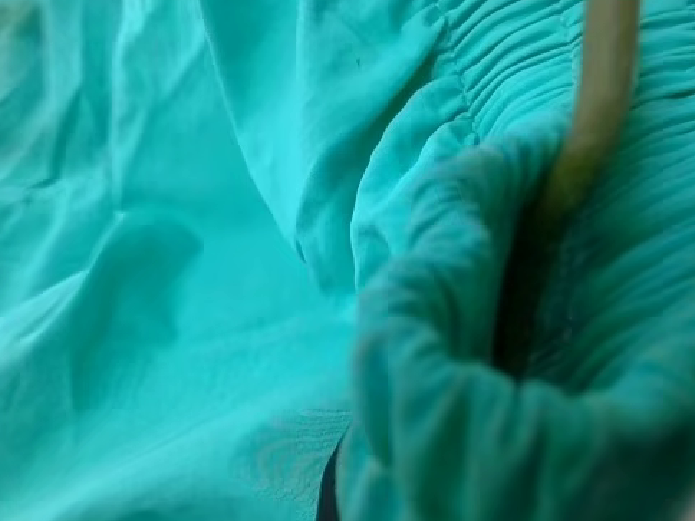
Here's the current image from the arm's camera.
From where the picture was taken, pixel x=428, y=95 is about 4.0 in away.
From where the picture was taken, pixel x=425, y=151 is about 3.8 in away.
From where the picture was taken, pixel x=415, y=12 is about 4.3 in away.
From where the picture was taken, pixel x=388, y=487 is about 2.3 in away.
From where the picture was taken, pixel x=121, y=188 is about 7.1 in away.
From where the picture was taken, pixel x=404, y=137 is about 4.0 in away.
